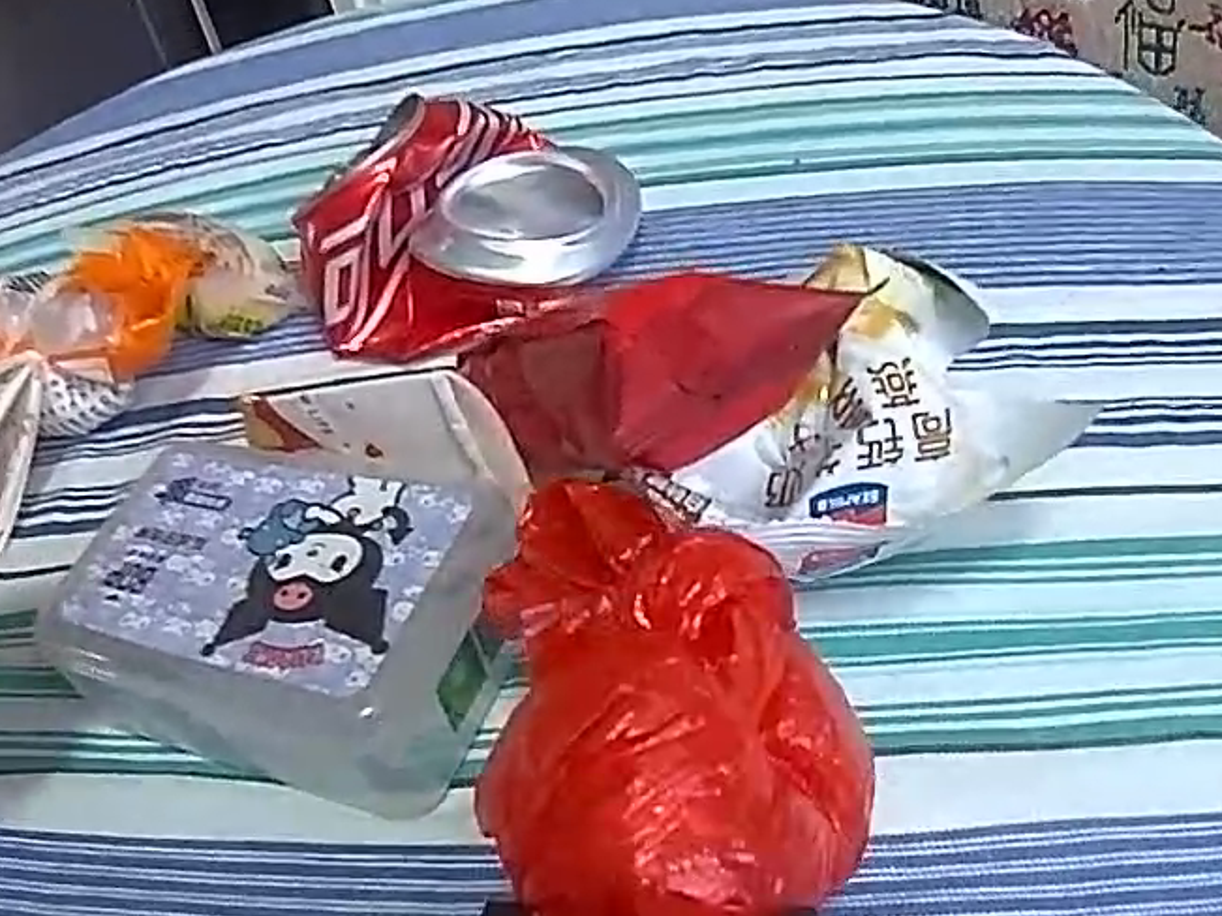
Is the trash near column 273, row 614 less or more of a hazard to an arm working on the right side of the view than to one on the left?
less

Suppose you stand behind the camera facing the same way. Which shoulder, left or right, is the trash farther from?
right

